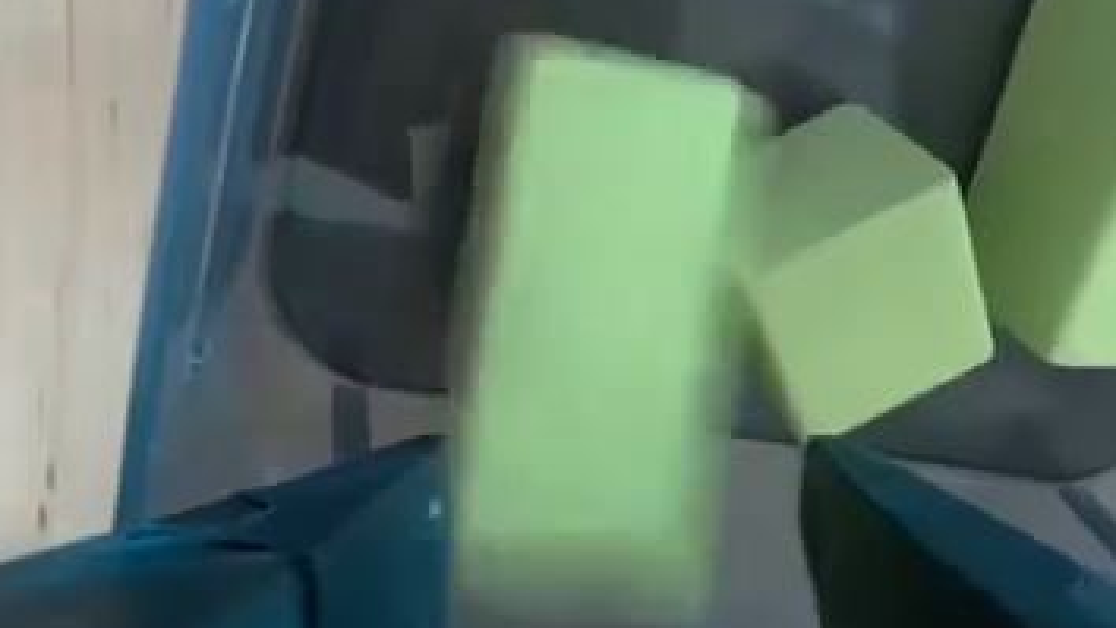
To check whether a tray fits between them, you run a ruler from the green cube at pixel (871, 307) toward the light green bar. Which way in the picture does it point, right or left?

Left.

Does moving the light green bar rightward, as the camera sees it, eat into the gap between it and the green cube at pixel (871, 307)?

Yes.

